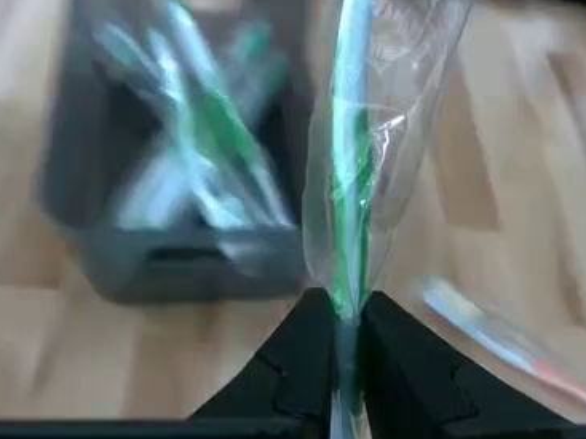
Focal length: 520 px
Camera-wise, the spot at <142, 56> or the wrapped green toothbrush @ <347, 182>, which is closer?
The wrapped green toothbrush @ <347, 182>.
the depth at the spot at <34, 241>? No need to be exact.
11 in.
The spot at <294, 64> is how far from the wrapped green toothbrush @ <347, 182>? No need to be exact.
11 in.
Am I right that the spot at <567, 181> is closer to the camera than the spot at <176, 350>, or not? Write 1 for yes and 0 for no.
0
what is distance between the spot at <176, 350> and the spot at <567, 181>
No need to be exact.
12 in.
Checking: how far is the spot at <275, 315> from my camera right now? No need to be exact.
11 in.
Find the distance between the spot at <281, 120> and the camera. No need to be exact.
14 in.
